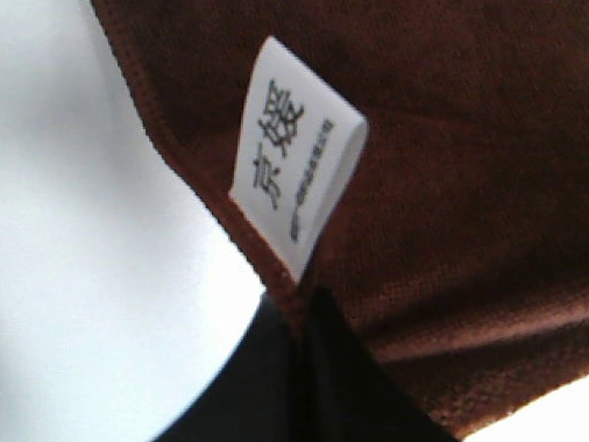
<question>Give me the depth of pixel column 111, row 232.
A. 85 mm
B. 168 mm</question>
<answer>B</answer>
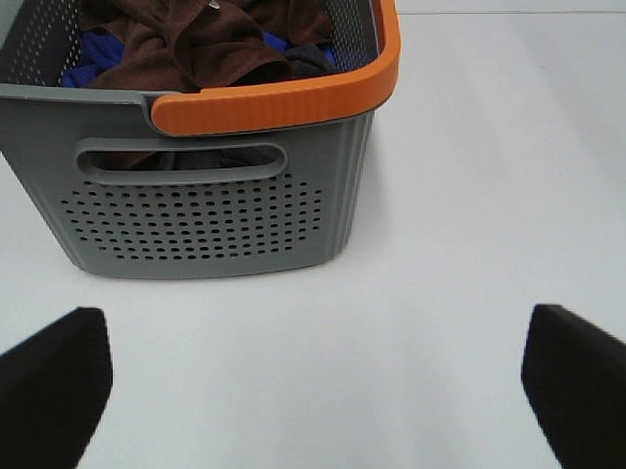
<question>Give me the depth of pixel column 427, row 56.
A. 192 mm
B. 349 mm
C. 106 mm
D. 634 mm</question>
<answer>D</answer>
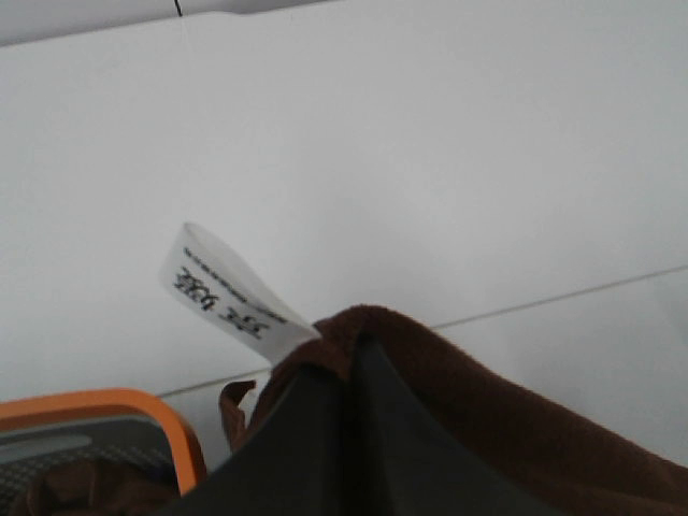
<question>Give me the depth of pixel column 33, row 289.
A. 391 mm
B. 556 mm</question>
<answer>B</answer>
